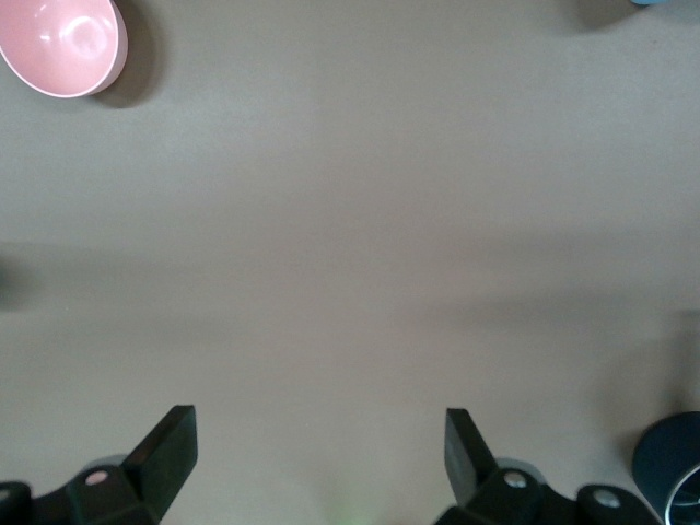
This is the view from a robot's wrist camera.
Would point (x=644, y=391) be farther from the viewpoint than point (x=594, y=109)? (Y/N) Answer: Y
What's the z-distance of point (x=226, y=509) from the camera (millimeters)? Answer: 662 mm
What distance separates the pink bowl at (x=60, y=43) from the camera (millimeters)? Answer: 486 mm
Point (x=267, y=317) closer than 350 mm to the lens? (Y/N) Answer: N
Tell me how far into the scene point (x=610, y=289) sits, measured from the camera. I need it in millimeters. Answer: 537 mm
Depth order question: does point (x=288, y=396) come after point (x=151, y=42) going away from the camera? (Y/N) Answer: Y
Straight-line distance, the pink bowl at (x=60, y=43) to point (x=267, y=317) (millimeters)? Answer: 407 mm
